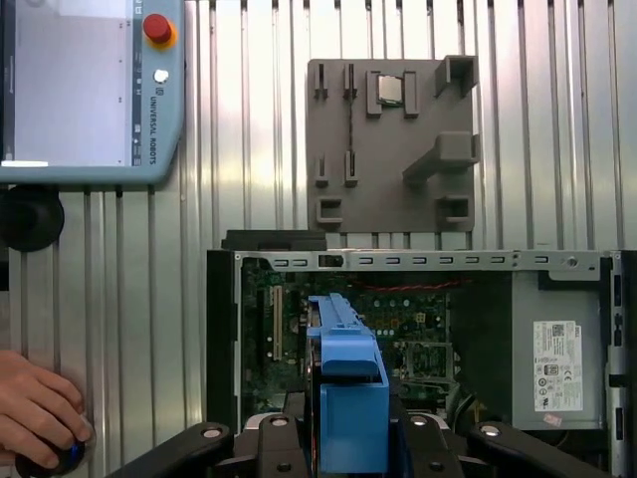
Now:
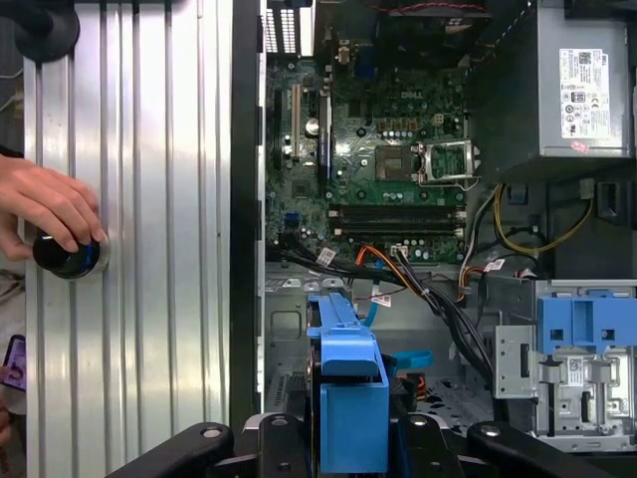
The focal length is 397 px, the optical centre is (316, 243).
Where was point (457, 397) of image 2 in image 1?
out of view
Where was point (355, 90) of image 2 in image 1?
[338, 285]
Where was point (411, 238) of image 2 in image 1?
hidden
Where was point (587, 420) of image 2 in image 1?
out of view
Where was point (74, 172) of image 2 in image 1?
[59, 360]
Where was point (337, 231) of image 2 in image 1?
hidden
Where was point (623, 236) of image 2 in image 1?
out of view
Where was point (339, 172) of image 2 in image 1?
hidden
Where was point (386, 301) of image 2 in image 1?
out of view
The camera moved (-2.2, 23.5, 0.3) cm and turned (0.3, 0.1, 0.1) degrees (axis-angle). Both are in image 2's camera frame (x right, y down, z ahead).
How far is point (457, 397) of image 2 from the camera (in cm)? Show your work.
Match in image 1: out of view, so can't triangulate
Estimated depth ≈ 43.3 cm
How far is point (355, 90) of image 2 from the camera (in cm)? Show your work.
Match in image 1: (338, 285)
Lens distortion: small
Corrected for the turn = (338, 285) rotated by (-0.3, -0.1, -0.1) degrees = (337, 287)
Shift in y = 287 - 90 = 197 px
Pixels from centre = 287 - 243 = 44 px
Depth = (focal length · move down - pixels from centre · move ahead) / shift = (397 · 23.5 - 44 · 0.3) / 197 = (9329.5 - 13.2) / 197 = 9316.3 / 197 = 47.3 cm
